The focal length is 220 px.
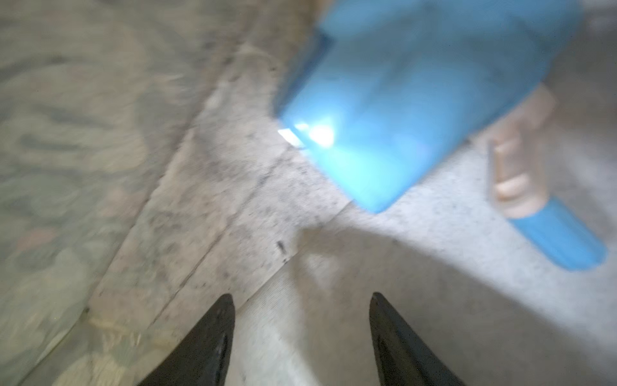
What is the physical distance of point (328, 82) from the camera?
2.84 inches

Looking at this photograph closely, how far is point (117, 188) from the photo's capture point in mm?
123

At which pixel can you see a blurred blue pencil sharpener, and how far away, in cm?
(416,100), 6.7 cm

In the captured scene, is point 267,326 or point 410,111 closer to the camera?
point 410,111

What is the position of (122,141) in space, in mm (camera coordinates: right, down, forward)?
(-94, -23, 112)

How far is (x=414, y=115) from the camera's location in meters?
0.07

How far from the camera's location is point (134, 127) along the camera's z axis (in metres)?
0.11

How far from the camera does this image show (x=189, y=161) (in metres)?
0.14

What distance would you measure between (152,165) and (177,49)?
6.3cm

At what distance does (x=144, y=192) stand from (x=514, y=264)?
18.7cm

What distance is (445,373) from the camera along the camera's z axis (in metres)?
0.06

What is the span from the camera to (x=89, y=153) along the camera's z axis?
0.344ft

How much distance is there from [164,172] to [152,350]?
5.80 inches

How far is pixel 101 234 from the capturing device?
5.24 inches

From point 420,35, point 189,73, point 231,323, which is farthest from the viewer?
point 189,73

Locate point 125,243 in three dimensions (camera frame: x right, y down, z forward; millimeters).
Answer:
(-125, 35, 150)

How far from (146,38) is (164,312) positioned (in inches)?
7.20

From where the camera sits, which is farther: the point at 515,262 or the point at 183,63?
the point at 183,63
